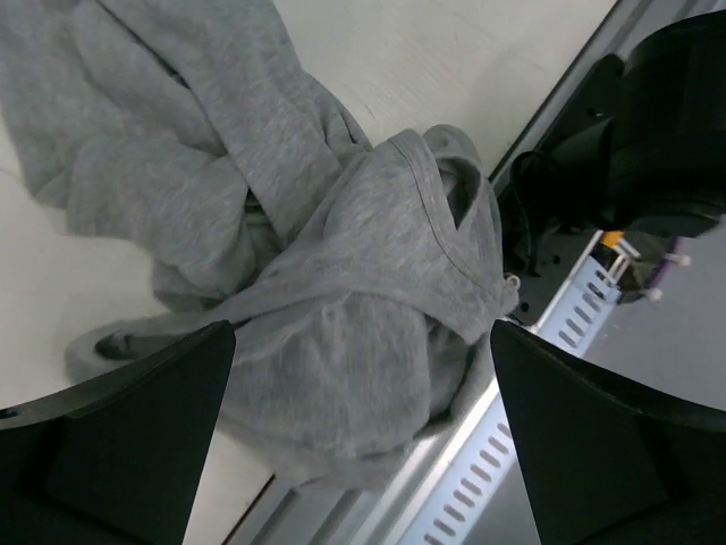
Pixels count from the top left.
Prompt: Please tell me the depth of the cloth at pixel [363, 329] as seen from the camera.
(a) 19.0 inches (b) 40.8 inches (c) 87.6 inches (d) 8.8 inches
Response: (d)

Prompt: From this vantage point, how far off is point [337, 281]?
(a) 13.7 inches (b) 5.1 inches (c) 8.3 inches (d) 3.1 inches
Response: (c)

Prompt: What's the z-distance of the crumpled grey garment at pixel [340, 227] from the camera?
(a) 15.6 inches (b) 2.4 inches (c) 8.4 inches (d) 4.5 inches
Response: (c)

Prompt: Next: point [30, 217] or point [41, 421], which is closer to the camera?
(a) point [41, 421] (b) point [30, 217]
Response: (a)

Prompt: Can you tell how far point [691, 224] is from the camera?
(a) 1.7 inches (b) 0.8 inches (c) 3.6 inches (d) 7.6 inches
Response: (d)

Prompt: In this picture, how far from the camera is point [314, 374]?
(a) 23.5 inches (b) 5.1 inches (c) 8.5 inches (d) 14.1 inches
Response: (c)

